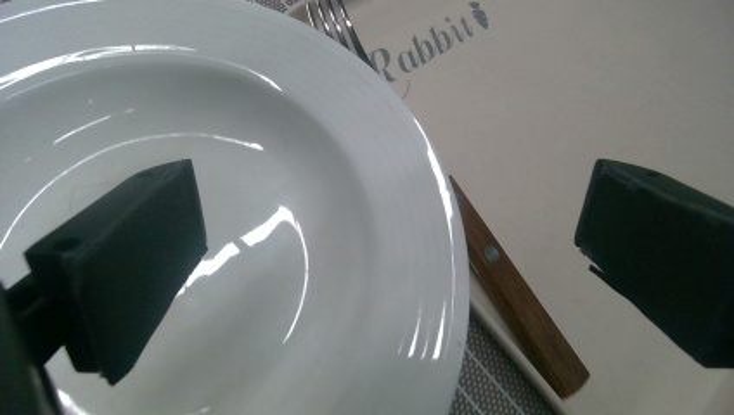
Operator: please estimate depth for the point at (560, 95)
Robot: ~205 millimeters
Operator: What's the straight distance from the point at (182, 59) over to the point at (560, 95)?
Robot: ~188 millimeters
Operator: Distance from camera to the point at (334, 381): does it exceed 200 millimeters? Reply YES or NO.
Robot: NO
